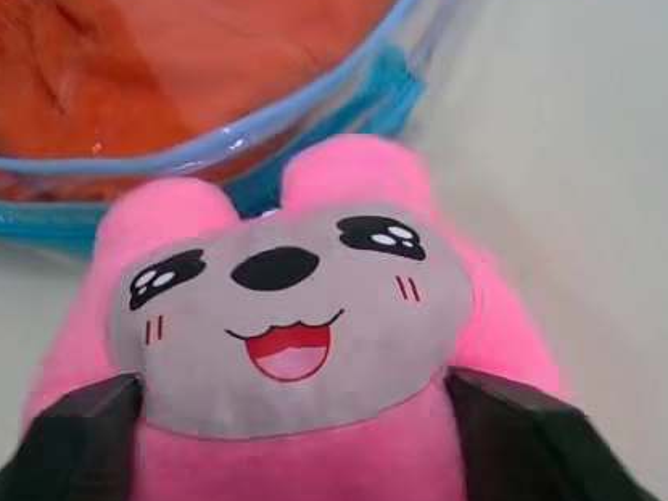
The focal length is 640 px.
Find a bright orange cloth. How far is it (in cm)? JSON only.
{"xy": [84, 53], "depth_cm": 18.7}
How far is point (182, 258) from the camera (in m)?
0.111
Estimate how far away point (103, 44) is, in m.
0.183
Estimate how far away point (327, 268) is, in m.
0.099
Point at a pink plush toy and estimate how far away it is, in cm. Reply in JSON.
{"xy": [292, 339], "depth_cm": 9.1}
